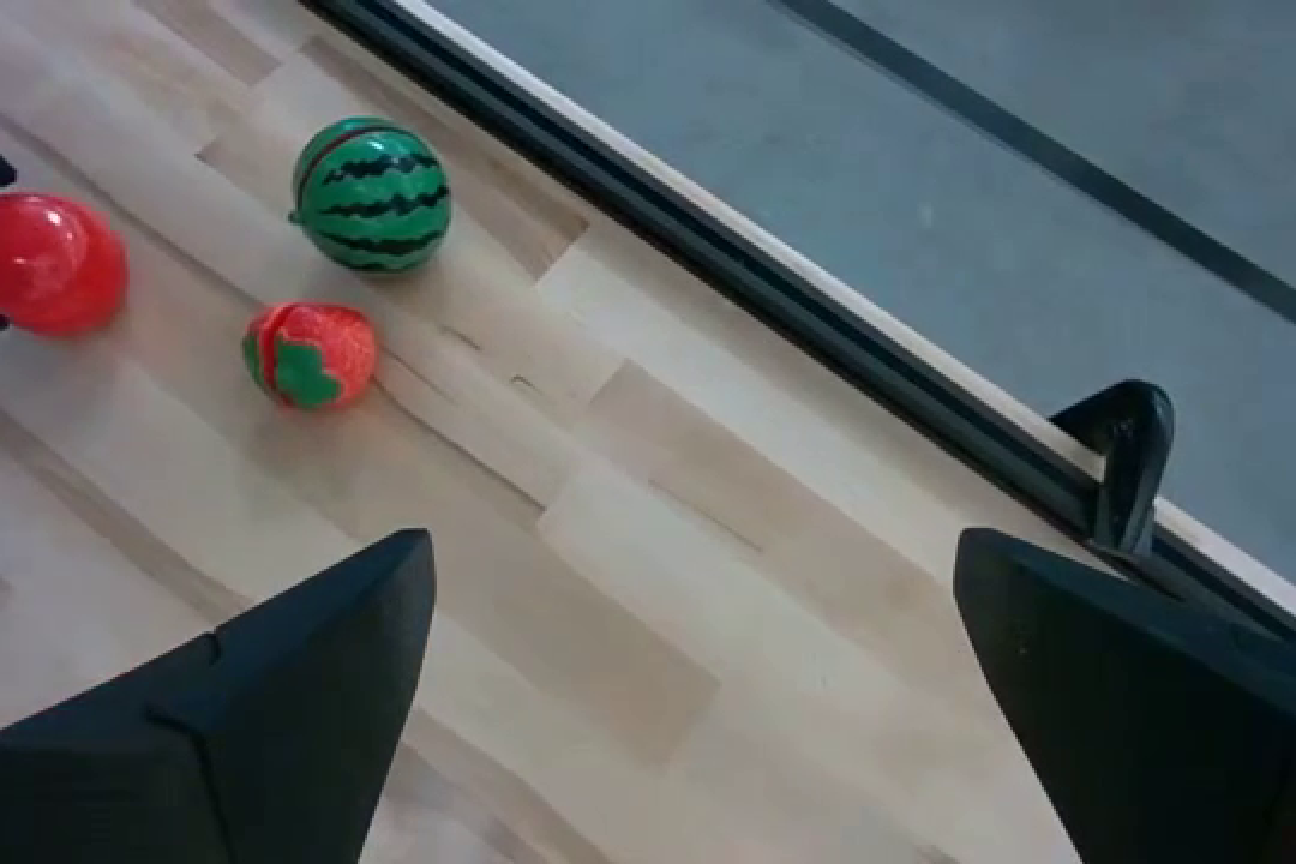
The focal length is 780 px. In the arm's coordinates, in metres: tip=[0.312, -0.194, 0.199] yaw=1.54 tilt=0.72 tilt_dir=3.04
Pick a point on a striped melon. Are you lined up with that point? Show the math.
Striped melon: at (368, 178)
Where the gripper would land if lowered straight down: (638, 665)
Error right in the picture ≈ -0.109 m
Error up in the picture ≈ 0.176 m
Picture right, in the arm's axes = (cos(yaw), sin(yaw)) = (cos(1.54), sin(1.54)) = (0.031, 1.000)
Picture up, in the arm's axes = (-sin(yaw), cos(yaw)) = (-1.000, 0.031)
Move = error right × picture right + error up × picture up = -0.109 × (0.031, 1.000) + 0.176 × (-1.000, 0.031) = (-0.179, -0.104) m
Goal = tip + move = (0.312, -0.194) + (-0.179, -0.104) = (0.133, -0.298) m
Length of the move = √((-0.179)² + (-0.104)²) = 0.207 m
Lined up (within 0.02 m)? 0.207 ≥ 0.02, so no
